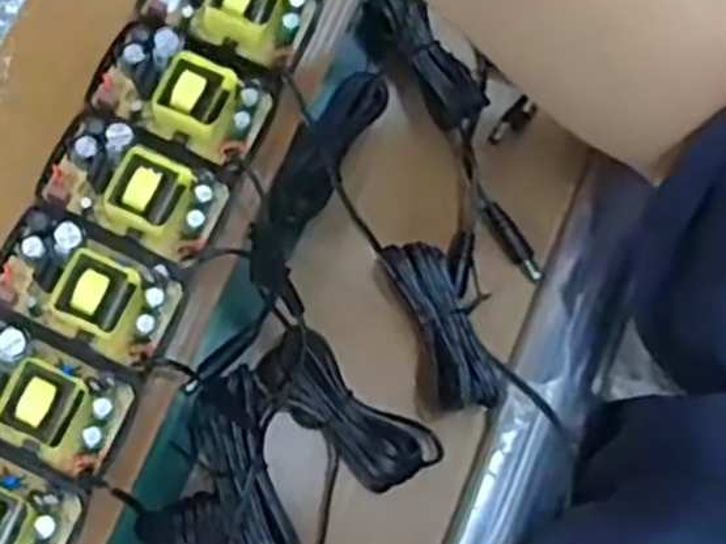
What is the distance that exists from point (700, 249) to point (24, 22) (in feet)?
0.882

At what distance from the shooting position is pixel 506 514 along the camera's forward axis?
0.387m

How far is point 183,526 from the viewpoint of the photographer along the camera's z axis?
361 mm

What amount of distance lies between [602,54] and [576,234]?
0.368ft

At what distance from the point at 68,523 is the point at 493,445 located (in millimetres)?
174

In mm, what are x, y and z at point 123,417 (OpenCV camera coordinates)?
(-85, 52, 321)

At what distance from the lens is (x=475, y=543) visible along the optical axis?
38.3 cm

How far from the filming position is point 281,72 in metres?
0.363

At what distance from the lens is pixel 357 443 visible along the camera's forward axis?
38.2 cm

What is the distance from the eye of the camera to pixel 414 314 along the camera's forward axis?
40.3 cm

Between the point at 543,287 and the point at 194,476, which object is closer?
the point at 194,476

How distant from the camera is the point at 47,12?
14.15 inches

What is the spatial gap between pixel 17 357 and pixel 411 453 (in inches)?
6.48

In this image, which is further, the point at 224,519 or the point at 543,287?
the point at 543,287

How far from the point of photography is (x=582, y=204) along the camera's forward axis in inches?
17.27

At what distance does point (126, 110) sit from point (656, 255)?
20.5cm

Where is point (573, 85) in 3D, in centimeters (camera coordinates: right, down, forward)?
(7.2, -6.7, 35.3)

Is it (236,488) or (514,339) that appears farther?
(514,339)

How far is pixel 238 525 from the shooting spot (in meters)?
0.363

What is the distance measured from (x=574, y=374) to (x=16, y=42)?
0.267 metres

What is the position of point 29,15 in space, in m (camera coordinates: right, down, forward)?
(-0.136, -0.106, 0.355)
